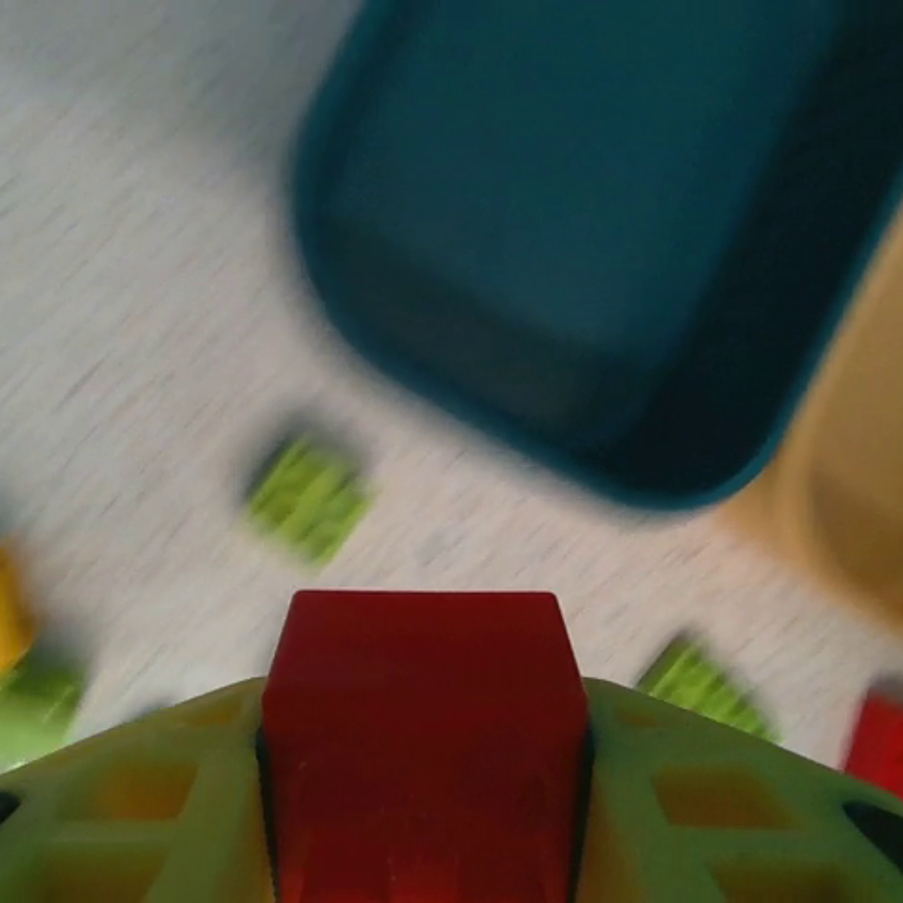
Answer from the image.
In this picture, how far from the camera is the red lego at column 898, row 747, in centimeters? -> 30.8 centimeters, roughly.
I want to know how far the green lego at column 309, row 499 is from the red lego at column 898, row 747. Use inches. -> That's roughly 10.8 inches.
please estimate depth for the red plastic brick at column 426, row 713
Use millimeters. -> It's 72 millimeters away.
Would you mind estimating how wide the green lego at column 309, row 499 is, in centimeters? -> Best guess: 3.2 centimeters.
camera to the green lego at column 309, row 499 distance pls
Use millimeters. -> Approximately 229 millimeters.
